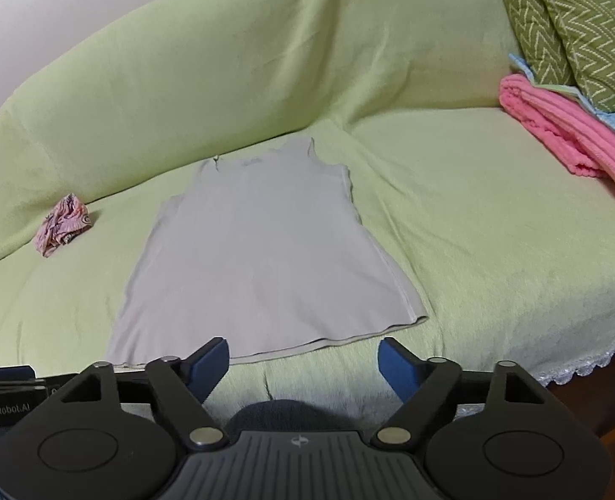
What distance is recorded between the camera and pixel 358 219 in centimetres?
42.6

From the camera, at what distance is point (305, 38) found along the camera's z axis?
0.578m

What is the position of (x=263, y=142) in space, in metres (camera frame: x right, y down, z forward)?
(-0.107, -0.266, 0.745)

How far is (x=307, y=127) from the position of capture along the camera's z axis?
0.750m

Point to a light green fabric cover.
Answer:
(495,221)

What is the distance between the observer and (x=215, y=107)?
2.176 ft

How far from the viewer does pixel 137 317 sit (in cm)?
36.4

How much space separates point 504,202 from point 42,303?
32.38 inches

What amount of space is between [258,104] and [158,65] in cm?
26.0

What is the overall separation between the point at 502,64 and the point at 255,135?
25.11 inches

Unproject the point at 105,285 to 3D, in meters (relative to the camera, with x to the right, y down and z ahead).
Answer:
(-0.324, 0.052, 0.432)

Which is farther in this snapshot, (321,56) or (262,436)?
(321,56)

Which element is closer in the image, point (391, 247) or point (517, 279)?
point (517, 279)

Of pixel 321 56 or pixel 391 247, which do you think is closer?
pixel 391 247

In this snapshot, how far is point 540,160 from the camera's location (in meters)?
0.438

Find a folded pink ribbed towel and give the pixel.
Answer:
[567,132]

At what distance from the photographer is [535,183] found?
397 millimetres

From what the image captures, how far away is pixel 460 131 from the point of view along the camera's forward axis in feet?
1.873

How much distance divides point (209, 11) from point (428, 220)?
24.50 inches
